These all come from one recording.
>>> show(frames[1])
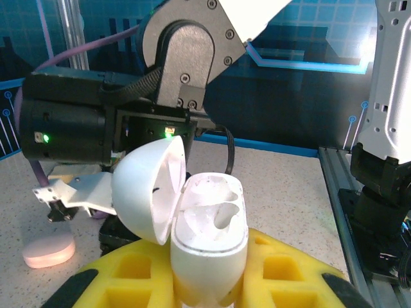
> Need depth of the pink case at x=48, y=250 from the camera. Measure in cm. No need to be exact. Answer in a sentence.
I'd say 31 centimeters.
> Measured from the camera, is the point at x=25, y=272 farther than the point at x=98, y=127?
Yep.
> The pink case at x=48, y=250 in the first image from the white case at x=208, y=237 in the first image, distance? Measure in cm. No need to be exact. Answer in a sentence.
That's roughly 34 centimeters.
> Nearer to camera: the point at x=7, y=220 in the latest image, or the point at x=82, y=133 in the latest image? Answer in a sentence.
The point at x=82, y=133 in the latest image is nearer the lens.
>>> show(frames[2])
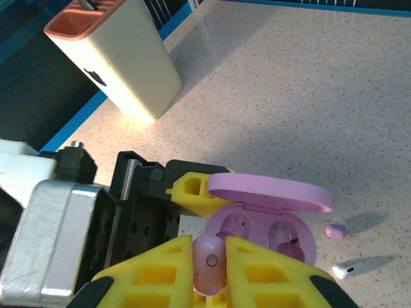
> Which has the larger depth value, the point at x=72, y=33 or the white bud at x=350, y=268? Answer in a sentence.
The point at x=72, y=33 is farther.
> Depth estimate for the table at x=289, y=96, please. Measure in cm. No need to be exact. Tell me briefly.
Somewhere near 42 centimeters.
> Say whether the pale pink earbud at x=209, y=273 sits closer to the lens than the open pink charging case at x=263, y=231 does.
Yep.
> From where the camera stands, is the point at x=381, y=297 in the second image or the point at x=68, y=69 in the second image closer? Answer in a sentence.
The point at x=381, y=297 in the second image is in front.
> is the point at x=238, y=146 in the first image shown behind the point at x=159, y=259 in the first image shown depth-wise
Yep.
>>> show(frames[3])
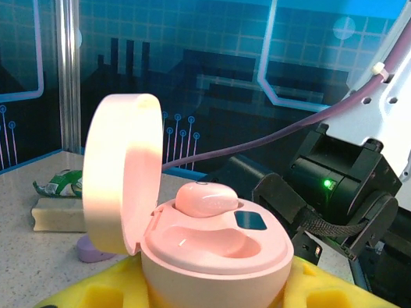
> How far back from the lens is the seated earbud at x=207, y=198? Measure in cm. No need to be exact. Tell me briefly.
Roughly 9 centimeters.
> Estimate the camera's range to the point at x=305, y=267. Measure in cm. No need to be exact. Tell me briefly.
8 centimeters from the camera.
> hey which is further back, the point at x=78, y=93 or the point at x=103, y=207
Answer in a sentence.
The point at x=78, y=93 is further away.
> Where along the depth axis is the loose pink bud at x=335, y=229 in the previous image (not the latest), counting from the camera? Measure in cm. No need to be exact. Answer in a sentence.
Its depth is about 29 centimeters.
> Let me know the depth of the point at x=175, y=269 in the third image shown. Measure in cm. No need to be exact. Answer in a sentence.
It's roughly 6 centimeters from the lens.
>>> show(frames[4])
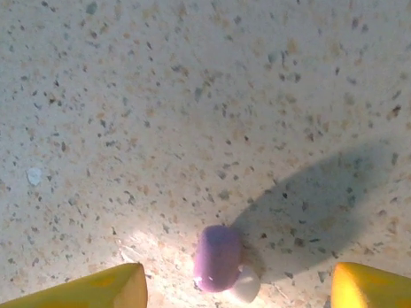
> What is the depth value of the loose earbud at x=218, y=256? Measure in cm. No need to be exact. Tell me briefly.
Close to 11 centimeters.
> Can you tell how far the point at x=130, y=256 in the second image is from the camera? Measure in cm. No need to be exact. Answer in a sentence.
I'd estimate 14 centimeters.
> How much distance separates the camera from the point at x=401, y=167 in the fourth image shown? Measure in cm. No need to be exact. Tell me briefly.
About 10 centimeters from the camera.
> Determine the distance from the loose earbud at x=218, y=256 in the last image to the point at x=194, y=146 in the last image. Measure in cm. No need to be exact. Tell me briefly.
Around 4 centimeters.
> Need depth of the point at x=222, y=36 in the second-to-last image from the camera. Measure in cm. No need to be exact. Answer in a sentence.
I'd estimate 70 centimeters.
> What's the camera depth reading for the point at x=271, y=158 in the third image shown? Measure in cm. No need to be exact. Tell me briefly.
Somewhere near 75 centimeters.
